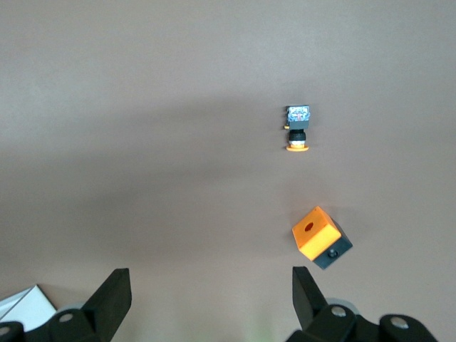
> How far are the gripper fingertips from the orange block @ (315, 231) (centimetres)? No need to be exact. Answer in a sentence.
The orange block @ (315, 231) is located 36 centimeters from the end effector's fingertips.
